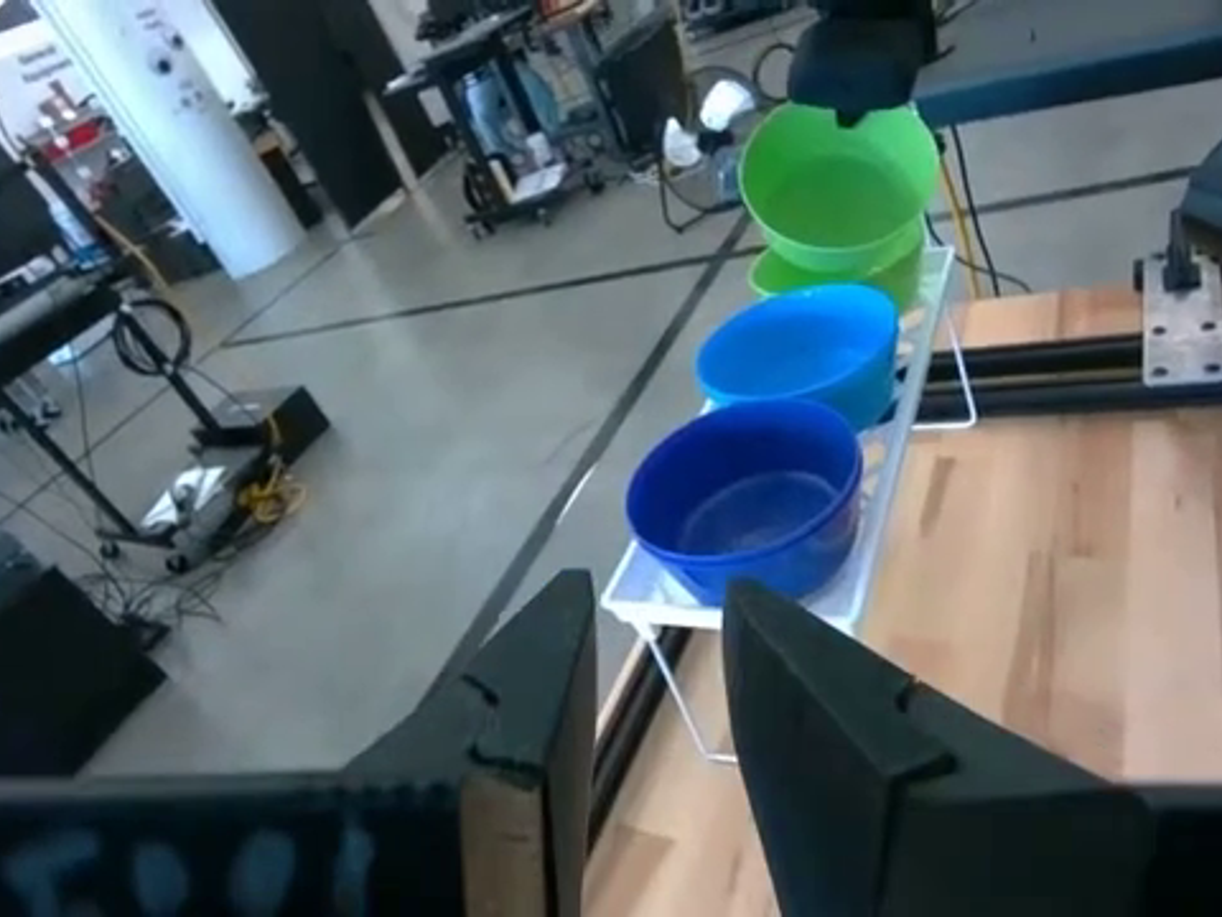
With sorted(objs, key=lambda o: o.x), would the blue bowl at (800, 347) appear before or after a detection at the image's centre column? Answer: After.
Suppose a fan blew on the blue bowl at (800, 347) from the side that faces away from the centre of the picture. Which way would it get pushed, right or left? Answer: Left.
